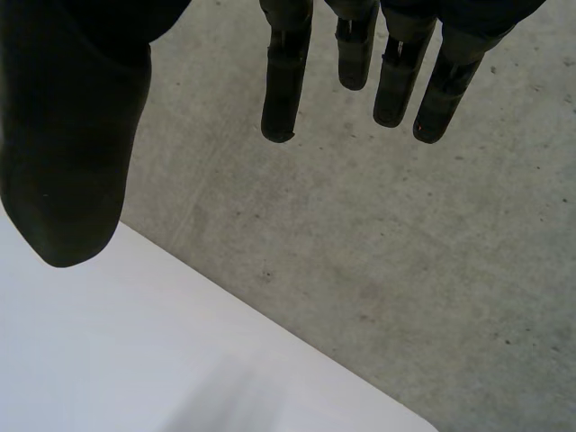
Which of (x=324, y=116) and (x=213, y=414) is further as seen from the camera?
(x=324, y=116)

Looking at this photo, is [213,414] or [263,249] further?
[263,249]

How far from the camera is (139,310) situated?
1.742 feet

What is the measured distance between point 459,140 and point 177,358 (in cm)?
56.8

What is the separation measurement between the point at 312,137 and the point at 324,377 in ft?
1.419

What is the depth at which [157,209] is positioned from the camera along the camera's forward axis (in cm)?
74.8

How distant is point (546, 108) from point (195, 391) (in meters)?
0.688

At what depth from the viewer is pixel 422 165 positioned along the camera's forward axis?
625 mm

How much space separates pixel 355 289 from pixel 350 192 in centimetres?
18.4

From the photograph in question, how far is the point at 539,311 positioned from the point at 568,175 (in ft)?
0.777

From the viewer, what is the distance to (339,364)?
0.688m

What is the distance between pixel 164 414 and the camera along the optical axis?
1.327ft

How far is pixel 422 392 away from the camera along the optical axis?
0.665 metres

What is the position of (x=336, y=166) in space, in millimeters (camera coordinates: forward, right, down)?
(658, 95, -85)

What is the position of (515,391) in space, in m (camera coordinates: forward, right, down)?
(0.629, 0.413, 0.319)

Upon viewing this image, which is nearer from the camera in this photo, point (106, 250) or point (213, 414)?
point (213, 414)

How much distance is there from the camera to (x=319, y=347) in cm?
69.8

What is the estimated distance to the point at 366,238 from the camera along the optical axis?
25.93 inches

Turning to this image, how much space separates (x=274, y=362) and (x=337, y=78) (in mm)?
509

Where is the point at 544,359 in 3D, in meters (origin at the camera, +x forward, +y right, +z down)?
(0.613, 0.453, 0.256)

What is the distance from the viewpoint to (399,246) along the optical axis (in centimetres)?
64.7
